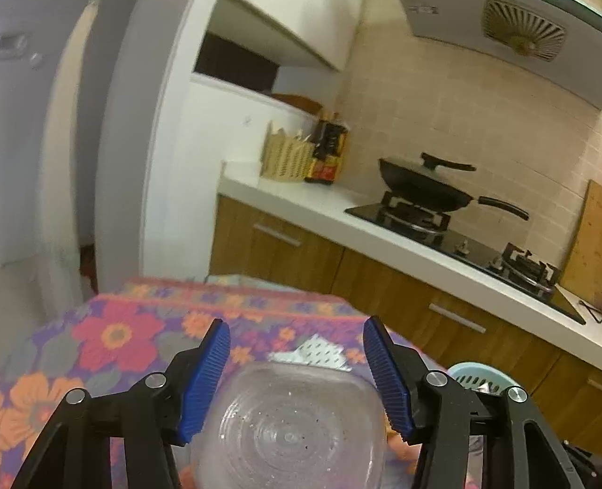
Subtracting the depth of pixel 199,147 from that of pixel 401,216 gives 156 mm.
The camera sees pixel 182,92 at a depth of 537 mm.
The z-distance from the camera to the flowered table at 110,340 is 285 mm.
The photo places pixel 232,140 at a depth of 752 mm.
